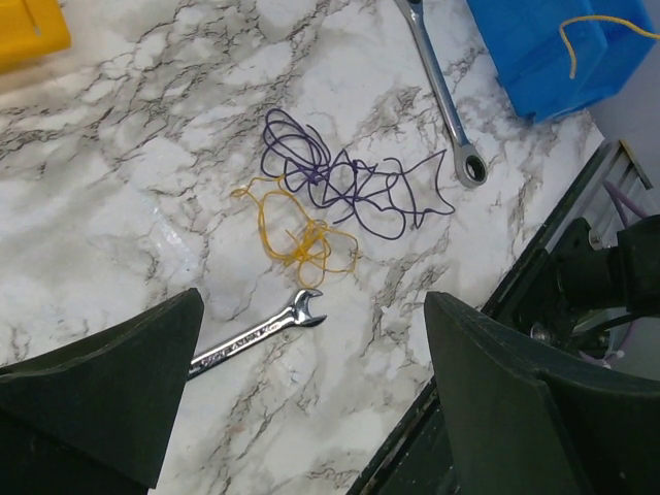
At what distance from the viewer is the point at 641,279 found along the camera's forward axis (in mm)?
352

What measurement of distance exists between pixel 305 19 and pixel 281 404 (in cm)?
32.3

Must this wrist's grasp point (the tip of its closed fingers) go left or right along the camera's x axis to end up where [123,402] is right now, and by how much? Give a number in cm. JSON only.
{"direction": "left", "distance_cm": 4.1}

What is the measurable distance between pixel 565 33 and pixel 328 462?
0.46m

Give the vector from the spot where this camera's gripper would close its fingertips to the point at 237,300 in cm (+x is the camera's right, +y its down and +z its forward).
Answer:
(-5.8, 1.4, 12.4)

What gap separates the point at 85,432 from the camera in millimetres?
77

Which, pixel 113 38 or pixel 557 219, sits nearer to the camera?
pixel 113 38

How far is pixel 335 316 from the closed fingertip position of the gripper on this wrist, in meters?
0.16

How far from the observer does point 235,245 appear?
0.923ft

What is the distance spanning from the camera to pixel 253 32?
1.073ft

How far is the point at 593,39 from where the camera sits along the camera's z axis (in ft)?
1.29

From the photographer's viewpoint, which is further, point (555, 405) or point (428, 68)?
point (428, 68)

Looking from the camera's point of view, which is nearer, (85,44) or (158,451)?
(158,451)

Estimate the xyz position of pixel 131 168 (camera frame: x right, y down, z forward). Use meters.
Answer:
(-0.130, -0.054, 0.258)

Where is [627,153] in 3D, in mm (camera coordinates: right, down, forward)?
(451, -152, 612)

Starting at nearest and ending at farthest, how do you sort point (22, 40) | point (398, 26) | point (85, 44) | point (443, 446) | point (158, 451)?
point (158, 451)
point (22, 40)
point (85, 44)
point (443, 446)
point (398, 26)

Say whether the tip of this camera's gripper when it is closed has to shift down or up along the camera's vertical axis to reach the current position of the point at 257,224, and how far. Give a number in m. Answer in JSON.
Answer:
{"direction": "up", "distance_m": 0.039}

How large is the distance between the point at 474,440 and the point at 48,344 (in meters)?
0.22

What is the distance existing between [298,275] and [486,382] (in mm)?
214

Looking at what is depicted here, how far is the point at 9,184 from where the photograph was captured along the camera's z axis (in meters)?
0.22

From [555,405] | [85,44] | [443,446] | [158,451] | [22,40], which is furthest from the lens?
[443,446]

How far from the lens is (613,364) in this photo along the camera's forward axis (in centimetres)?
46.8

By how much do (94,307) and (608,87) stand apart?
61.5 cm

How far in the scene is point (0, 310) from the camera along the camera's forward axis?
8.28 inches

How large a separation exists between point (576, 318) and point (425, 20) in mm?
371

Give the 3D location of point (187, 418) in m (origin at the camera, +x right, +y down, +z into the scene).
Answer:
(-0.088, 0.100, 0.243)

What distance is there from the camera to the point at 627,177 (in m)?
0.60
